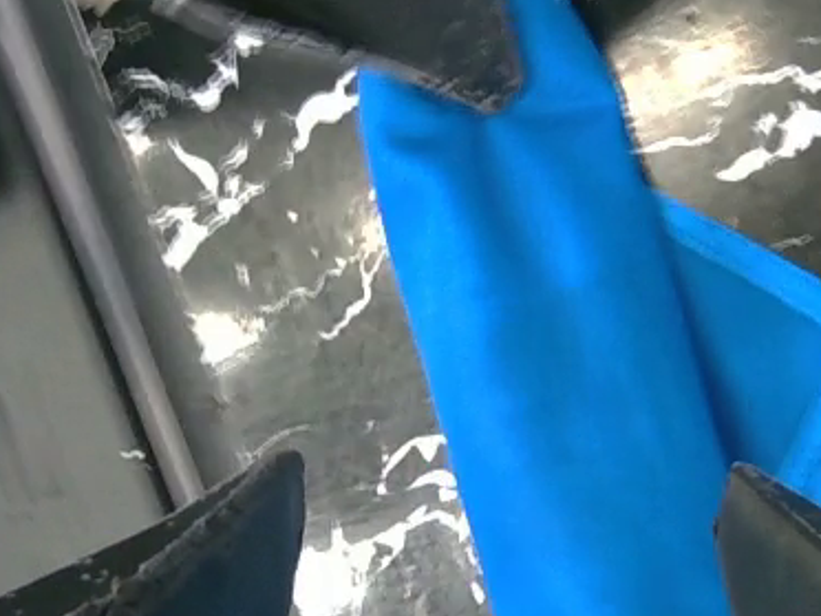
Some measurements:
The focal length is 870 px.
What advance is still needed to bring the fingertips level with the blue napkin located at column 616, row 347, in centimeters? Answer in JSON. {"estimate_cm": 5.4}
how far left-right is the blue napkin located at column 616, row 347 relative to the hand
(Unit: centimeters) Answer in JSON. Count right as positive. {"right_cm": 2.7}
